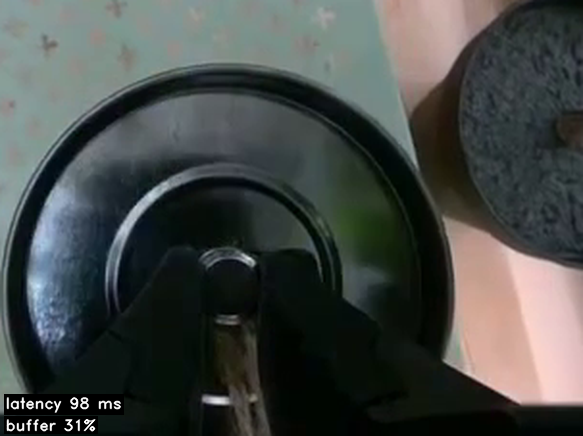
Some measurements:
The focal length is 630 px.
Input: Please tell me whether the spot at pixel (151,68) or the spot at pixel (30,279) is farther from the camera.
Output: I'd go with the spot at pixel (151,68).
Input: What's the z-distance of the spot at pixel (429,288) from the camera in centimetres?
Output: It's about 11.7 cm away.
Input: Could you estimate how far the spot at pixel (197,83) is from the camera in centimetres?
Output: That's 10.7 cm.
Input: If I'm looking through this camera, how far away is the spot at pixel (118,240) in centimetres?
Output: The depth is 10.4 cm.
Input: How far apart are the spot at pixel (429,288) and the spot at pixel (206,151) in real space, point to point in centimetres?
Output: Somewhere around 4.6 cm.
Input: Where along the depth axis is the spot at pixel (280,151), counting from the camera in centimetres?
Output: About 11.1 cm from the camera.
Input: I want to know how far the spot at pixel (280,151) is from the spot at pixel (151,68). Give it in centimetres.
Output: Close to 24.8 cm.
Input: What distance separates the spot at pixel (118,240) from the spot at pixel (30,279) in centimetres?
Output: The distance is about 1.7 cm.
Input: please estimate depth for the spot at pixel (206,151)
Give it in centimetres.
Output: 10.8 cm or so.
